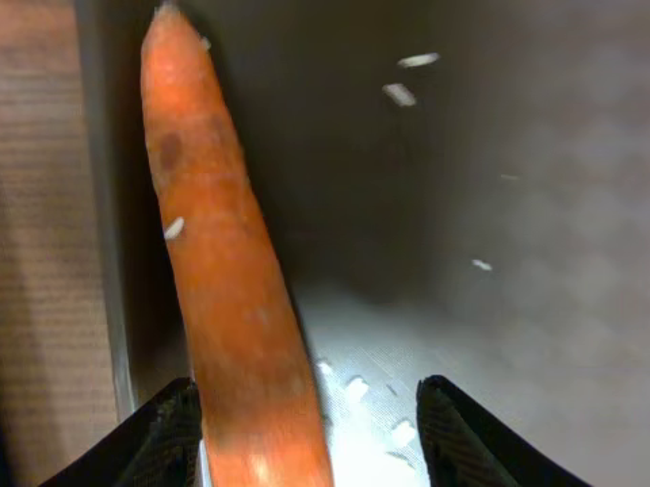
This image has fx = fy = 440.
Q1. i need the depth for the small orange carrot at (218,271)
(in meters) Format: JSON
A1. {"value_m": 0.088}

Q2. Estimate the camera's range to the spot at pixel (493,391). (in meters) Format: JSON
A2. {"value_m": 0.121}

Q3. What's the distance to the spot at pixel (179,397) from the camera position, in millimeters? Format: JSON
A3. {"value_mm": 81}

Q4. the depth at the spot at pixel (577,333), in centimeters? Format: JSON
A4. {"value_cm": 11.9}

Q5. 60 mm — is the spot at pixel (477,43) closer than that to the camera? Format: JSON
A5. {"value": false}

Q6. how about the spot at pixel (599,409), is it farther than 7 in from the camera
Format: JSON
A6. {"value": false}

